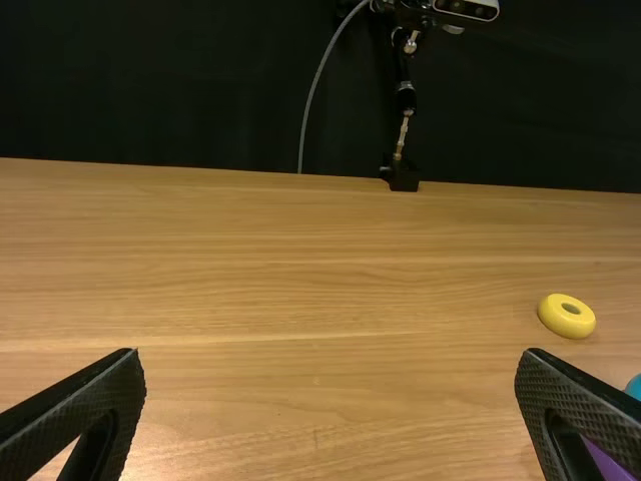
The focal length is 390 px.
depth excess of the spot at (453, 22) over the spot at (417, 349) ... 5.3 inches
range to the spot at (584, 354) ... 13.6 inches
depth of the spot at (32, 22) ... 20.6 inches
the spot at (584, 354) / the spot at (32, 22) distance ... 29.9 inches
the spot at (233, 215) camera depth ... 18.8 inches
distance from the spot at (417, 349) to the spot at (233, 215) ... 10.6 inches
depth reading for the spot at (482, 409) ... 11.1 inches
